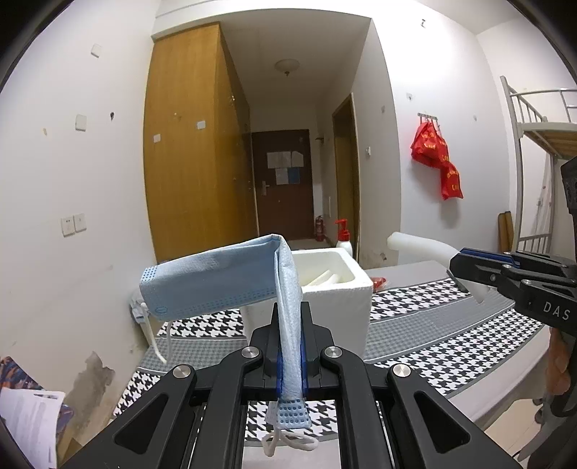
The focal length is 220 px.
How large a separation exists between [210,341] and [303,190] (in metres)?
3.80

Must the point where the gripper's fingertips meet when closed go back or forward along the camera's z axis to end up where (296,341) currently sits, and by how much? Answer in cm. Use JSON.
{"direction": "back", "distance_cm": 4.7}

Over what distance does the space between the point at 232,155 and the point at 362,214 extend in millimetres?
1438

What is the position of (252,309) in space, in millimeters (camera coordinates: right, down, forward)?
(-47, 74, 271)

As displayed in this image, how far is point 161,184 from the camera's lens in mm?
1380

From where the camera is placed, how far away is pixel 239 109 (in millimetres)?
2365

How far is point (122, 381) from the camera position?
33.12 inches

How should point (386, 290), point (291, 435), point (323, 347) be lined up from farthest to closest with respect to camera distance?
point (386, 290) > point (291, 435) > point (323, 347)

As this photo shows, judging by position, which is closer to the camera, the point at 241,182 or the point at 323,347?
the point at 323,347

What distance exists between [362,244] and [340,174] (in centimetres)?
112.1

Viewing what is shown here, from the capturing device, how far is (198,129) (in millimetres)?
1291

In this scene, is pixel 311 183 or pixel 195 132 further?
pixel 311 183

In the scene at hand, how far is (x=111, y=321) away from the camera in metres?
0.91

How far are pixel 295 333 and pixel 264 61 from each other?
113.61 inches

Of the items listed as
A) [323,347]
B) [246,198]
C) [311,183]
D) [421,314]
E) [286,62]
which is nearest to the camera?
[323,347]

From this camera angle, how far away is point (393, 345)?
36.2 cm

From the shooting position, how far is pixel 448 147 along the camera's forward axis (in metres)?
1.31

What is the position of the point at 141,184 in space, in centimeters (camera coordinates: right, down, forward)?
(-108.9, -48.6, 130.4)

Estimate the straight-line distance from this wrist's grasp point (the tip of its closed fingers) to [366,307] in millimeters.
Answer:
180

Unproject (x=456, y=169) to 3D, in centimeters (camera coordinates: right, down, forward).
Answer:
(137.1, -67.7, 136.3)

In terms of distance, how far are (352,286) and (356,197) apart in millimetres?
2387

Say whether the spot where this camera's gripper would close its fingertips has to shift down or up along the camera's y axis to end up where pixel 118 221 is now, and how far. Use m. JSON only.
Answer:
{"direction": "up", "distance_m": 0.216}

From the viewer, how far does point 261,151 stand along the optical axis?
3.72 metres

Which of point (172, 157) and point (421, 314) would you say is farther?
point (172, 157)

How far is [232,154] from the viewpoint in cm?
194.7

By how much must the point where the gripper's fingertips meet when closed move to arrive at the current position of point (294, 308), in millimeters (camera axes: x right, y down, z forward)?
(2, -10, -39)

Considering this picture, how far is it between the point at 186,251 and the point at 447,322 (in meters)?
1.62
